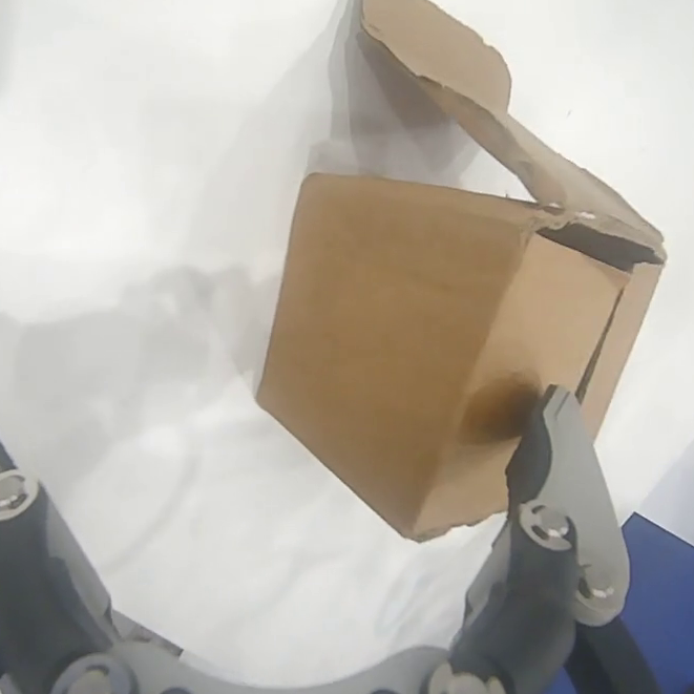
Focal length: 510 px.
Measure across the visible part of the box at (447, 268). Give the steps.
True span ≈ 11.5 cm
Edges: (293, 223), (639, 325)
Apparent span = √((639 − 293)² + (325 − 223)²) = 361 px
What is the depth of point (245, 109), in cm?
14.3
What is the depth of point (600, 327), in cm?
14.0
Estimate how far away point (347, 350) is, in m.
0.151
